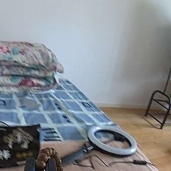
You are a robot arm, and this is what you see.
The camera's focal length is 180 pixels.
Between the surface at column 16, row 169 and the surface at column 14, row 74, the one closer to the camera is the surface at column 16, row 169.
The vector from the surface at column 111, row 12 to the surface at column 14, row 74 has a length of 4ft.
Of the black bag at column 5, row 146 and the surface at column 140, row 103, the one in front from the camera's view is the black bag at column 5, row 146.
The range from the camera to the surface at column 131, row 62 is 7ft.
Looking through the camera, the surface at column 91, row 59 is about 6ft away.
